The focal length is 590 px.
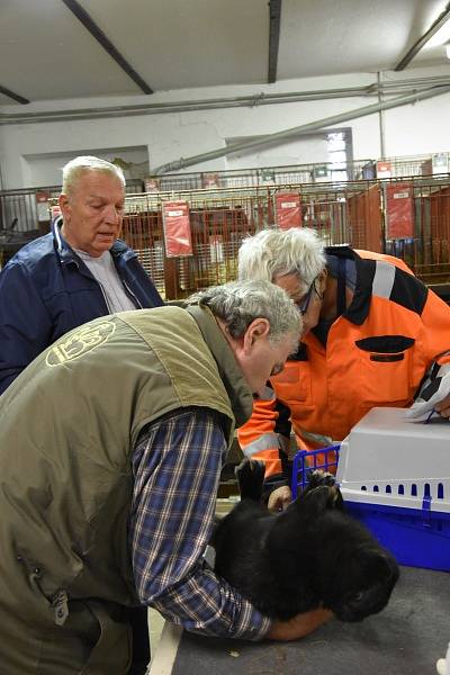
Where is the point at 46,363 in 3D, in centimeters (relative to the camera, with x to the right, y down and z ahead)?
(-33, 5, 109)

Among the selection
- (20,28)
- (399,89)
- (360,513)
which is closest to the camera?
(360,513)

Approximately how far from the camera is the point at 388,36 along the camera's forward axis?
653 cm

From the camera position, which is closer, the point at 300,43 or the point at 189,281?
the point at 189,281

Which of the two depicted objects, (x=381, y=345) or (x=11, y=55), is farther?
(x=11, y=55)

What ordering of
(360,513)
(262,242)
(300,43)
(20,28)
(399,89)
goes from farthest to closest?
(399,89), (300,43), (20,28), (262,242), (360,513)

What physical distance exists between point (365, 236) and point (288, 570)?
12.9 feet

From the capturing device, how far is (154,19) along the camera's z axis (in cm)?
554

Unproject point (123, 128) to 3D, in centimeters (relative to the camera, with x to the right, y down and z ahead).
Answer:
(-143, -294, 830)

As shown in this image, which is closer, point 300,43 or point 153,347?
point 153,347

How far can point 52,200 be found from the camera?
15.2 feet

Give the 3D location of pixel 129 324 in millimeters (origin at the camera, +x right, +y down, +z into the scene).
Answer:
(-176, -24, 1089)

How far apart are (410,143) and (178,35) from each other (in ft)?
12.1

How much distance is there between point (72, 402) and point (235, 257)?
3480mm

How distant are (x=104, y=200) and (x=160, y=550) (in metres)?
1.56

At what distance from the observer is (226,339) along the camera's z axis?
114 cm

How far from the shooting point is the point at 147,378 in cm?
97

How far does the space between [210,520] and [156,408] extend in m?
0.21

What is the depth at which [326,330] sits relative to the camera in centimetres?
182

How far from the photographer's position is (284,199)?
4.14 meters

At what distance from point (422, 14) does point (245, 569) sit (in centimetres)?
632

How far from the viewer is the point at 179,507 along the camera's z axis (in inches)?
37.4

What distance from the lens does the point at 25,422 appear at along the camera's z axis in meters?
1.02
